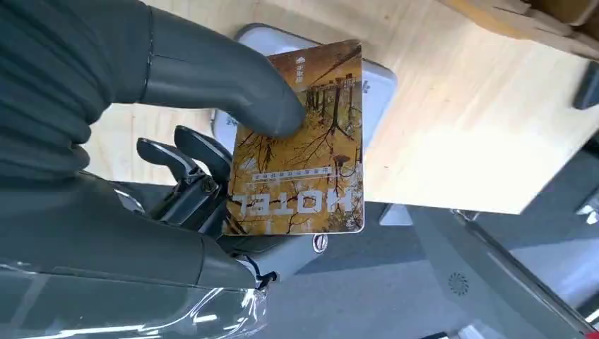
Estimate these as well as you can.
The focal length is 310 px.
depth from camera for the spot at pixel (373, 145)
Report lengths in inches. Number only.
11.6

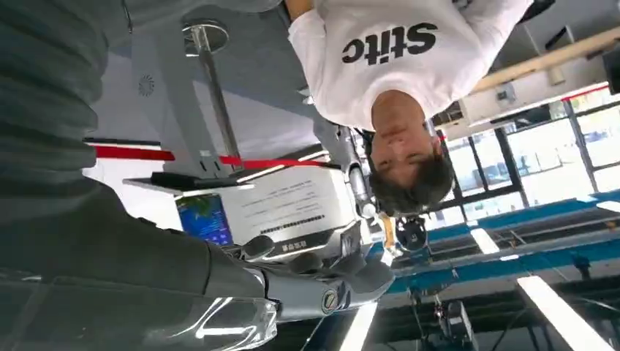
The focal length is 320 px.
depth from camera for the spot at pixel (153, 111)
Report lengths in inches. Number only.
53.4

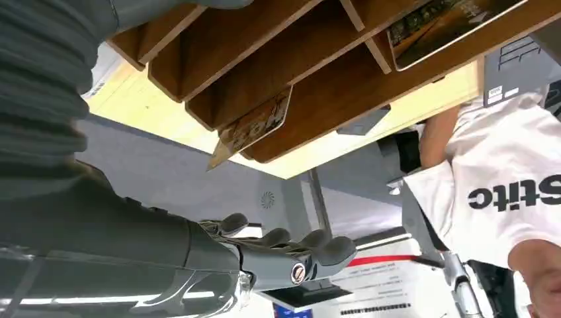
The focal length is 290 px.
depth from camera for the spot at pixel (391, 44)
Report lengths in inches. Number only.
4.5

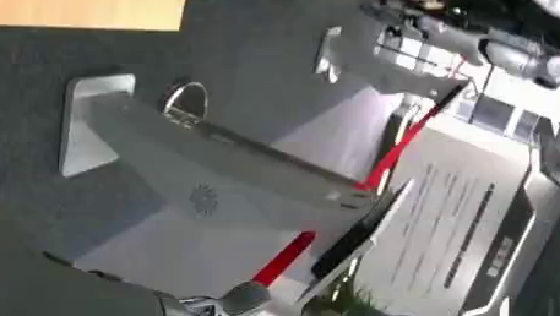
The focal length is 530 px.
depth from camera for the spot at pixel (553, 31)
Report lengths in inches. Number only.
74.8

